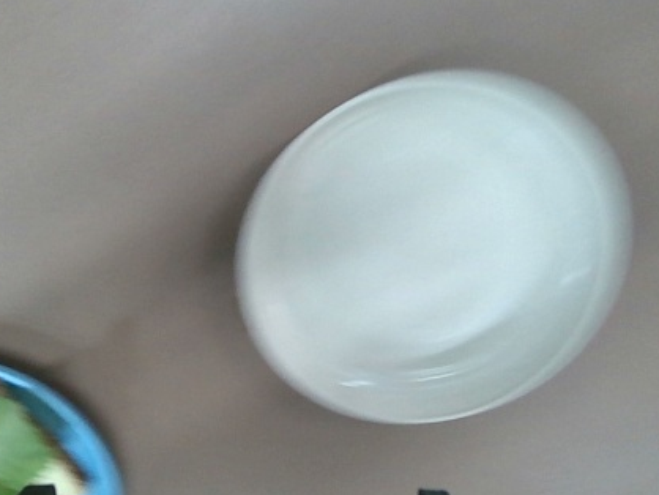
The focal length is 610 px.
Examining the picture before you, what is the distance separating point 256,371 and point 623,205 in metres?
0.231

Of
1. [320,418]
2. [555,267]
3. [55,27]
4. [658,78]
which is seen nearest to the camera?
[55,27]

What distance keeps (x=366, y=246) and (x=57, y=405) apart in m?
0.208

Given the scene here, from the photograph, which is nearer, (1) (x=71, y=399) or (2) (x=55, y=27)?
(2) (x=55, y=27)

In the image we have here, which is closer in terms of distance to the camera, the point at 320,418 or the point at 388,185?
the point at 388,185

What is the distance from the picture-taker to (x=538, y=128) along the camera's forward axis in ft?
1.042

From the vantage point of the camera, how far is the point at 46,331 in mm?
355

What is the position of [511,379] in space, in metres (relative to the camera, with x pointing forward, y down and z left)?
(0.366, 0.078, -0.107)

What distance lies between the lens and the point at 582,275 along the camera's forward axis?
347 mm

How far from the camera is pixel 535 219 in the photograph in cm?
34.4

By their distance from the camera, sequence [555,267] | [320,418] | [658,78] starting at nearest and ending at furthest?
[658,78] < [555,267] < [320,418]

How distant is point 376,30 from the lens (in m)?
0.306

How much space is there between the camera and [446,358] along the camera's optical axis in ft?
1.220

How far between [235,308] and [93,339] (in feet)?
0.295

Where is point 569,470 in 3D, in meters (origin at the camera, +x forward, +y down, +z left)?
(0.417, 0.152, -0.163)

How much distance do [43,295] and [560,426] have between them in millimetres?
336

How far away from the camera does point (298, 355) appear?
0.353m

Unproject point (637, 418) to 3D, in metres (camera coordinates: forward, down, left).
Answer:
(0.405, 0.112, -0.200)

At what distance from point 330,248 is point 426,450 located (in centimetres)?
16.1

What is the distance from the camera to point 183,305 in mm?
354

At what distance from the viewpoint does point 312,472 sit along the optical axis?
406 mm

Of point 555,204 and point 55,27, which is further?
point 555,204

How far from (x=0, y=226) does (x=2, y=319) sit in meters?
0.060
